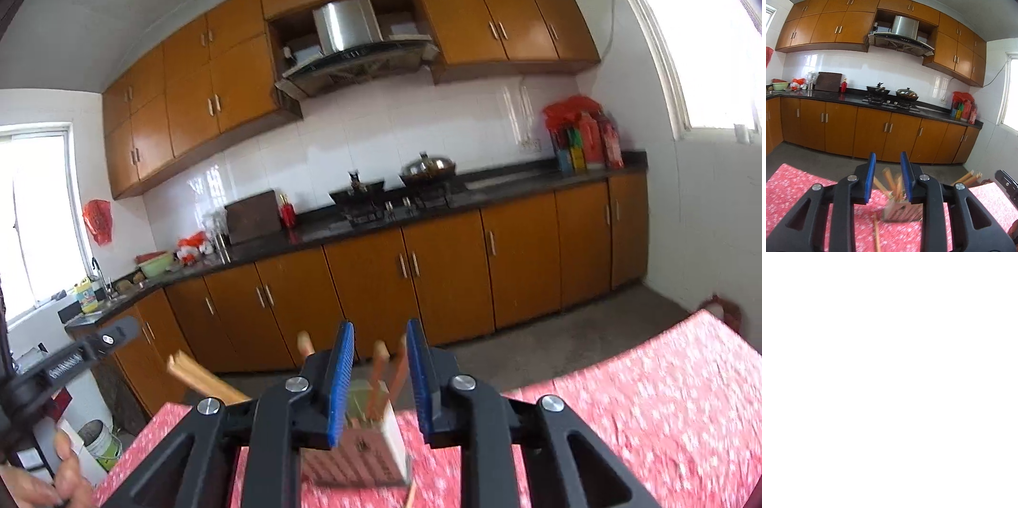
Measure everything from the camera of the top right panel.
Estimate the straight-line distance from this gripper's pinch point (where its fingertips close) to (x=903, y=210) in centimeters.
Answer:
22.0

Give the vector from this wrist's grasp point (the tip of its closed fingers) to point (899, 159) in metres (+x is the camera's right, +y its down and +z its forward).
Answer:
(0.099, 0.402, 1.398)

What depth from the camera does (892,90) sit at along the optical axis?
1.752 metres

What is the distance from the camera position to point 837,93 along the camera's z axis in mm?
1489

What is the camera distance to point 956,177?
1487 millimetres

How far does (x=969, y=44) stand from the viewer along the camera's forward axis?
1.280 metres

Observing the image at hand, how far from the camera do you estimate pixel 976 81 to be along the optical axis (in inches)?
59.34

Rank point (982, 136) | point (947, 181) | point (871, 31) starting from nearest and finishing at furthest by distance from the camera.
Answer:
point (871, 31) < point (947, 181) < point (982, 136)

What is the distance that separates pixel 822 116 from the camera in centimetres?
118.8

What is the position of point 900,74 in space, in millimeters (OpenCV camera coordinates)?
(135, -778, 1692)

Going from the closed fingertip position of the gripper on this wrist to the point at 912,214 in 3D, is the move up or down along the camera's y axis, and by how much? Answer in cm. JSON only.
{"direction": "down", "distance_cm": 21.3}

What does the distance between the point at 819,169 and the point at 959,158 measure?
2.049m

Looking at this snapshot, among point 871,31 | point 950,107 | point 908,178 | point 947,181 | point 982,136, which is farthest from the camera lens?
point 950,107

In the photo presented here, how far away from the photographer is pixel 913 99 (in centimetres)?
148.9

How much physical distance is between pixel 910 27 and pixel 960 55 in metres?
0.844

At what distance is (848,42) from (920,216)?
1.656 m

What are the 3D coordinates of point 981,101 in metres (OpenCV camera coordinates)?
(1.560, -0.420, 1.615)

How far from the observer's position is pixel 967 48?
4.266 ft

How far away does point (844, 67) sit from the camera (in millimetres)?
1532

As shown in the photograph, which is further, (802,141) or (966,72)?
(966,72)

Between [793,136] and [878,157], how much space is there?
1.228 metres

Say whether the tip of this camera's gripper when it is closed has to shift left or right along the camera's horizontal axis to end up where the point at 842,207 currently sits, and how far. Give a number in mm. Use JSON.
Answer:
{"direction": "left", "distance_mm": 21}

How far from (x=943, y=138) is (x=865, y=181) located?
1608mm

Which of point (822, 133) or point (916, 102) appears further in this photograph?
point (916, 102)

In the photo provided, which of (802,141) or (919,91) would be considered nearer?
(802,141)

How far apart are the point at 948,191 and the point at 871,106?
1.228 metres

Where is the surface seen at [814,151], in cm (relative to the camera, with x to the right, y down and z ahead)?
(-105.0, 34.9, 133.2)
